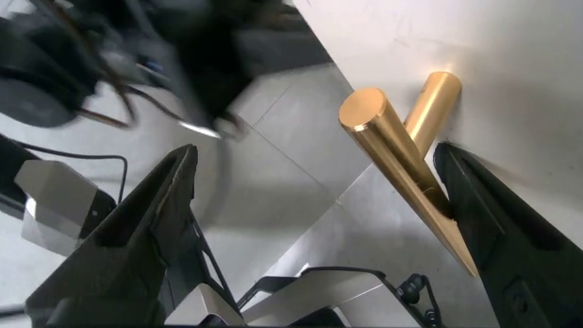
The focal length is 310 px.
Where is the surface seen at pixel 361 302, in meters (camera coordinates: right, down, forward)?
(0.116, 0.229, 0.508)

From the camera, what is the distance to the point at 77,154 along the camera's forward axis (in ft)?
1.88

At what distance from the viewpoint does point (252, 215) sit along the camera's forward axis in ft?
2.74

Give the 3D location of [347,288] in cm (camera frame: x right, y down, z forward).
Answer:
(9.7, 21.6, 53.4)

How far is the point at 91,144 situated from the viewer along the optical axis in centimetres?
57.2

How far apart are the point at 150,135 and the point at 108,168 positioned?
11.0cm

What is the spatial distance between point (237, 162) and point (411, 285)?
0.43 metres

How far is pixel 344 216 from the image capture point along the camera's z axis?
0.91 metres

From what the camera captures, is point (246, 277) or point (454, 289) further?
point (246, 277)

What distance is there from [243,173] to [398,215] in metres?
0.41

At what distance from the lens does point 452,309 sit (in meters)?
0.65

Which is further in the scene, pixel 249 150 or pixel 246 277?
pixel 246 277

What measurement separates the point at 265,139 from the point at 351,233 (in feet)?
1.25

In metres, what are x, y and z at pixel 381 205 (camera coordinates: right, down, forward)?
(0.247, 0.114, 0.844)

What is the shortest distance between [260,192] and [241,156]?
13.6 cm

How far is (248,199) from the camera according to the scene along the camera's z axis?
0.79 m

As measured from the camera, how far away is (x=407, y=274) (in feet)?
2.42

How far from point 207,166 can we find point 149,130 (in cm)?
14.3

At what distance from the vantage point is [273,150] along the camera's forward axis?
0.72 meters

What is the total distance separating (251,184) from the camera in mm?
764
